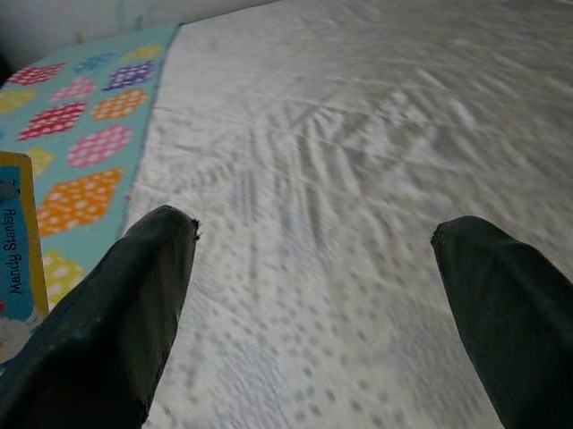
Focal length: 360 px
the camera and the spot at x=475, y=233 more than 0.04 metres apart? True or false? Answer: true
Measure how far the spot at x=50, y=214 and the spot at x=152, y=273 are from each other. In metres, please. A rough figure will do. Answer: Around 0.59 metres.
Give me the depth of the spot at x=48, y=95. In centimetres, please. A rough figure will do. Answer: It's about 93 centimetres away.
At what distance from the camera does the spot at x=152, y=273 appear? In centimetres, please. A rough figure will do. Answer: 7 centimetres.
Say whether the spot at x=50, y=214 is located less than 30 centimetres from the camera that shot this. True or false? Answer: false
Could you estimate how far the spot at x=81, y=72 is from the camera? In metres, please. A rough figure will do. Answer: About 1.01 metres from the camera.
